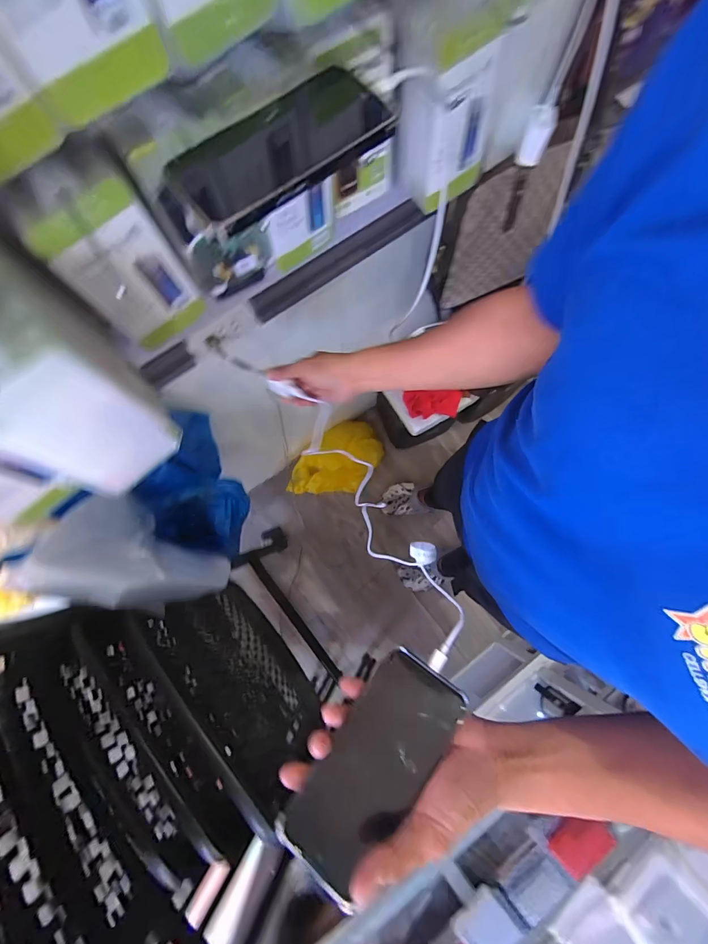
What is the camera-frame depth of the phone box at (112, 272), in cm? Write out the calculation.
Opposite edges: (56, 185), (196, 319)
Physical size across the view ≈ 18.7 cm
Size in pixels = √((196 − 56)² + (319 − 185)²) = 194 px
Focal length ≈ 380 px
Depth = focal length × physical size ÷ size in pixels = 380 × 18.7 ÷ 194 = 36.6 cm
